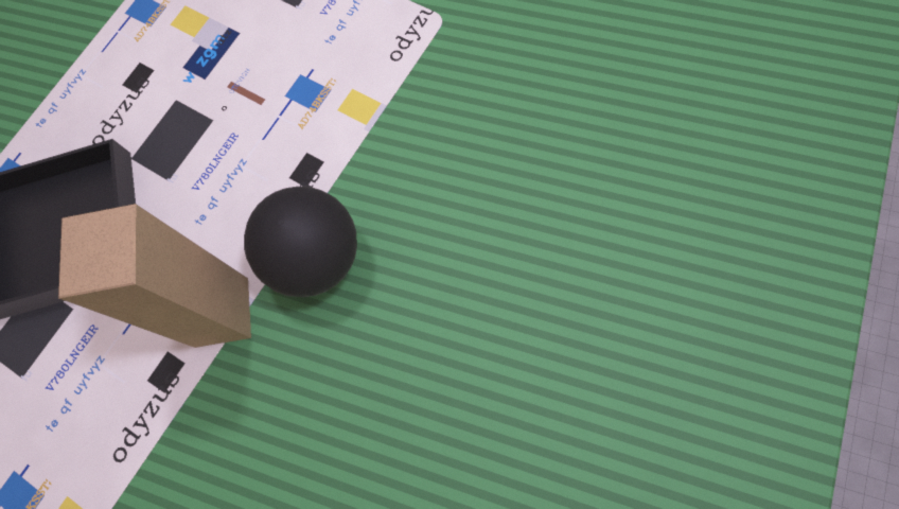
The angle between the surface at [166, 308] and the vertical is 0°.
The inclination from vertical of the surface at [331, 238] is 39°.
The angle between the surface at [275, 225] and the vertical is 82°.
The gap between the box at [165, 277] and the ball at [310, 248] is 15 millimeters.
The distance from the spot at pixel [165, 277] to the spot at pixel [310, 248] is 80 millimeters.
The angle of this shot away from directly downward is 19°.
